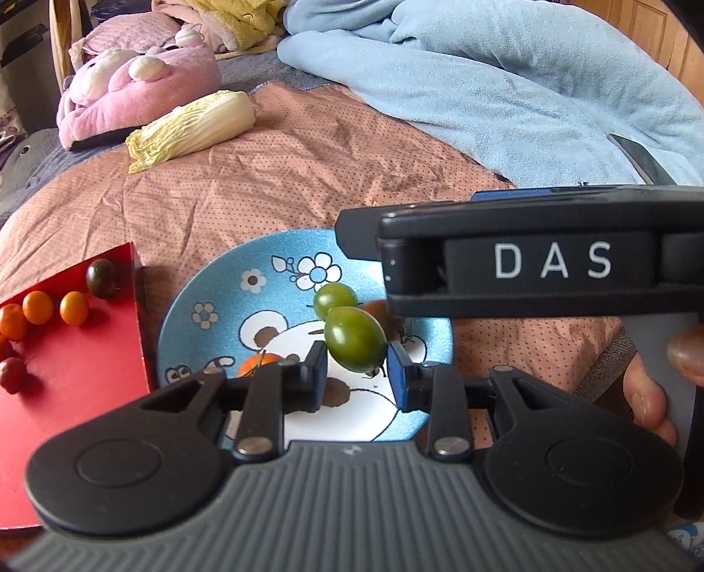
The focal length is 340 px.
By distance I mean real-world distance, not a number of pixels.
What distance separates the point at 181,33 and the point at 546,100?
2.350ft

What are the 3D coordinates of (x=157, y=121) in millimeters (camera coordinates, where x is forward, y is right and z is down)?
(397, -292, -242)

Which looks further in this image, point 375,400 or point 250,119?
point 250,119

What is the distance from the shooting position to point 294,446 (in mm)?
62

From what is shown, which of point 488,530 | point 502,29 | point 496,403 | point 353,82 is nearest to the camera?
point 488,530

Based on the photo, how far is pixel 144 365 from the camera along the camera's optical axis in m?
0.182

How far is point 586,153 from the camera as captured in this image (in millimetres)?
301

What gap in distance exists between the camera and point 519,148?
327 mm

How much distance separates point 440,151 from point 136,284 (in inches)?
15.60

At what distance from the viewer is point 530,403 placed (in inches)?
3.16

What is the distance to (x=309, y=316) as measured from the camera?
0.258 meters

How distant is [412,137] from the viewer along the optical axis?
44.2 centimetres

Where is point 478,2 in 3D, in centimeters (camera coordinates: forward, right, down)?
(35.8, 20.0, -44.2)

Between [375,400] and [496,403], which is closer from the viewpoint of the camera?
[496,403]

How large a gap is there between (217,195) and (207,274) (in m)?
0.133

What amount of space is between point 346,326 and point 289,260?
150 mm

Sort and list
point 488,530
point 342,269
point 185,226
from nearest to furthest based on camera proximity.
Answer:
point 488,530
point 342,269
point 185,226

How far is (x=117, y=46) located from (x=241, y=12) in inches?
18.14

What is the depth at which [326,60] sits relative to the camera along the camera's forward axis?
1.668ft

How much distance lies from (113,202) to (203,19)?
3.042ft

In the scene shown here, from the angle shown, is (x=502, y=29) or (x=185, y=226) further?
(x=502, y=29)

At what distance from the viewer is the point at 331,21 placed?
0.628 meters

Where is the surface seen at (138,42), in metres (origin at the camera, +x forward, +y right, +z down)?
(0.738, -0.734, -0.811)
